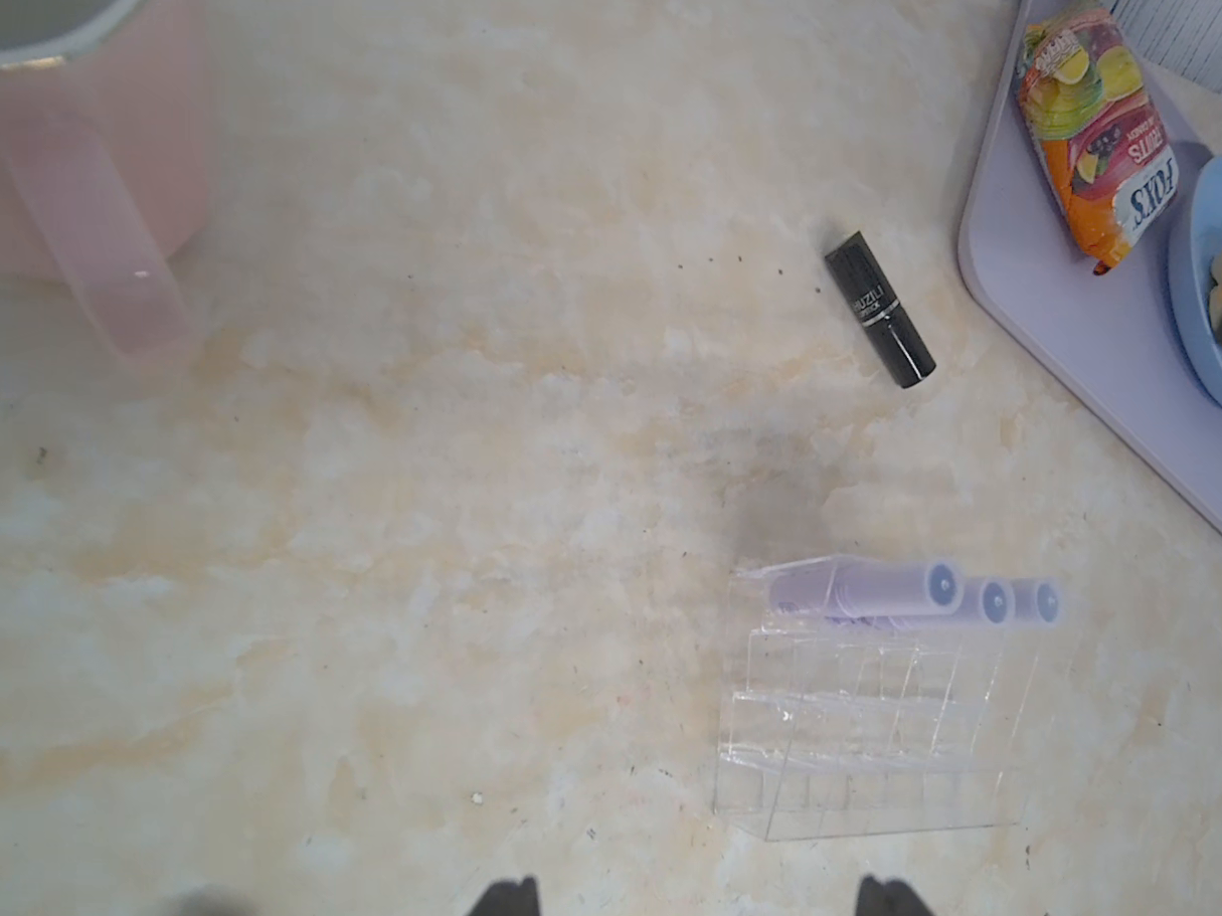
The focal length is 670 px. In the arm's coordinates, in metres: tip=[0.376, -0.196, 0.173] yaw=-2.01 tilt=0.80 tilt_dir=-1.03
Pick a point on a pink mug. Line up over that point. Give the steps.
Pink mug: at (15, 126)
Where the gripper would land: (450, 747)
Error right in the picture ≈ -0.096 m
Error up in the picture ≈ 0.113 m
Picture right, in the arm's axes = (cos(yaw), sin(yaw)) = (cos(-2.01), sin(-2.01)) = (-0.425, -0.905)
Picture up, in the arm's axes = (-sin(yaw), cos(yaw)) = (0.905, -0.425)
Move = error right × picture right + error up × picture up = -0.096 × (-0.425, -0.905) + 0.113 × (0.905, -0.425) = (0.143, 0.039) m
New position = tip + move = (0.376, -0.196) + (0.143, 0.039) = (0.519, -0.157) m
Length of the move = √(0.143² + 0.039²) = 0.148 m
Lined up already (within 0.02 m)? 0.148 ≥ 0.02, so no
